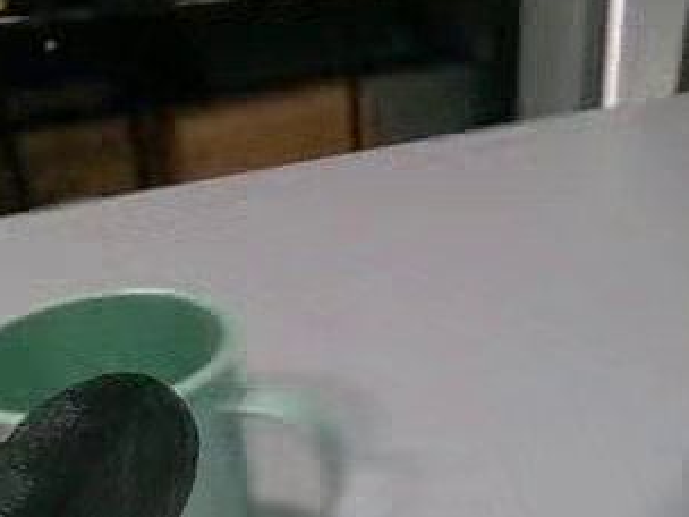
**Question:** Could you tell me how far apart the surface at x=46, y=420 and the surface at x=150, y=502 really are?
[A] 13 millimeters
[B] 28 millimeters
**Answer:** A

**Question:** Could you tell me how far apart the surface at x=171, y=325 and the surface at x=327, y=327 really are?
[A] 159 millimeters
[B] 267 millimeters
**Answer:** A

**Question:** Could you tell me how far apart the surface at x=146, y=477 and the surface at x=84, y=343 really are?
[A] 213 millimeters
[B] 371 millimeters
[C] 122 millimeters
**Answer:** A

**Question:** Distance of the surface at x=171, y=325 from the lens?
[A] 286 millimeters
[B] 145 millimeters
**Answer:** A

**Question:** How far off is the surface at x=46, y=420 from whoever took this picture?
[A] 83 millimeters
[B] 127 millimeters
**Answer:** A

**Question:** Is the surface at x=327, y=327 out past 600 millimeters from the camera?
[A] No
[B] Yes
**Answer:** A

